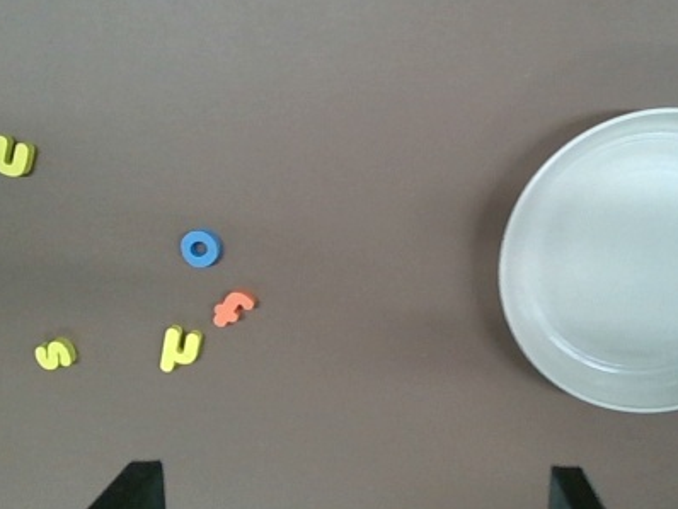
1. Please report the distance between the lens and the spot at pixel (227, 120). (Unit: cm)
The spot at pixel (227, 120) sits about 43.1 cm away.
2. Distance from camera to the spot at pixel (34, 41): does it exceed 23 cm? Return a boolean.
true
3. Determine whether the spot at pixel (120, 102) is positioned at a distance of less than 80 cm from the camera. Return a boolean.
true
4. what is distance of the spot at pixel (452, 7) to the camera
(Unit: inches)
About 15.4 in from the camera.
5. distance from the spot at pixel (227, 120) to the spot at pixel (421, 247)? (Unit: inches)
Roughly 5.9 in.
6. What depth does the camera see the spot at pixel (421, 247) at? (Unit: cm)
Roughly 43.5 cm from the viewpoint.
